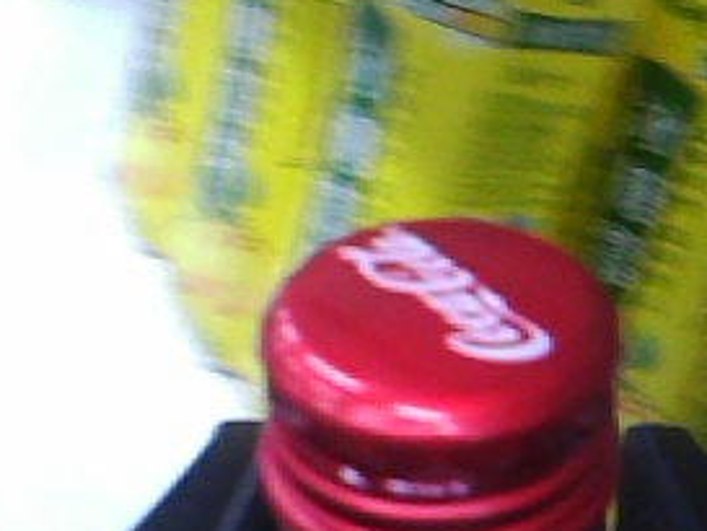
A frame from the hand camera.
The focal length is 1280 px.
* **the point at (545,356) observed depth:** 9 cm
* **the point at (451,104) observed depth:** 28 cm
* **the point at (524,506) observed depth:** 8 cm
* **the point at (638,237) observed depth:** 32 cm
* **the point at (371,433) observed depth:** 8 cm
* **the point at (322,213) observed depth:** 31 cm
